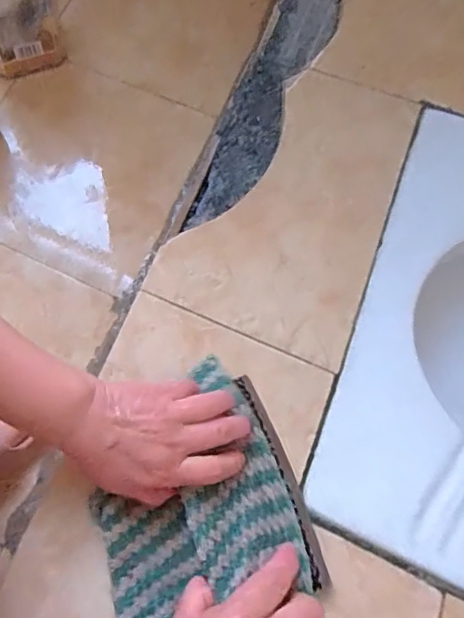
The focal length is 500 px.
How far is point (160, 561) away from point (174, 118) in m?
0.551

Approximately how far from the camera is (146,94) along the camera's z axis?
2.254 ft

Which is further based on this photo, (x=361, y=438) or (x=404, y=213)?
(x=404, y=213)

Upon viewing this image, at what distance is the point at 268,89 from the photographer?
53.1cm

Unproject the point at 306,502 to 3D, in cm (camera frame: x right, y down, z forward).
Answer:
(5.1, 14.6, 42.4)

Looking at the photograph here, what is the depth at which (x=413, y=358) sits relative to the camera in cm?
47.1

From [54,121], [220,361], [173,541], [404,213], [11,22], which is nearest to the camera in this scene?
[173,541]

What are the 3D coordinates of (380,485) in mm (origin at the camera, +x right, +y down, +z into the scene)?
(107, 132, 435)

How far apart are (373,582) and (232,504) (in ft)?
0.396

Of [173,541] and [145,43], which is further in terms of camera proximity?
[145,43]

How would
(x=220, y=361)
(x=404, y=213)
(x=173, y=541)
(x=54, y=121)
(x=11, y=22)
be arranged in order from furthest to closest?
(x=54, y=121) > (x=11, y=22) > (x=404, y=213) > (x=220, y=361) > (x=173, y=541)

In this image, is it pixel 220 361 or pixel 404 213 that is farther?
pixel 404 213

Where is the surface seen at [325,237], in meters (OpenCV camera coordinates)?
(0.079, -0.070, 0.480)

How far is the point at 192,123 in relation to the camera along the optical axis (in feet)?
2.268

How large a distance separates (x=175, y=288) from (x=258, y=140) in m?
0.186

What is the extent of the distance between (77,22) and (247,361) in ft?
1.806

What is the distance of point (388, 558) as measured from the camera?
16.77 inches

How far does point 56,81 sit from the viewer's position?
0.656 m

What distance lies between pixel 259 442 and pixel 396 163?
0.298 m

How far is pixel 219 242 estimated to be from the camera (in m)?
0.463

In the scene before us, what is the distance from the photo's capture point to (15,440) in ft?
1.670

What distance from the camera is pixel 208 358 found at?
1.427 feet

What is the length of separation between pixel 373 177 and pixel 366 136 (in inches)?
1.84
